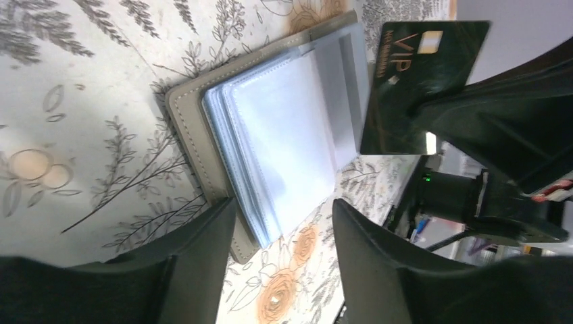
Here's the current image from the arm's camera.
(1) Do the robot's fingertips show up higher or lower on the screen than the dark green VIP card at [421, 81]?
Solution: lower
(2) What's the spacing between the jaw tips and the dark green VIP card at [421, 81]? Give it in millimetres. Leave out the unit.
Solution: 104
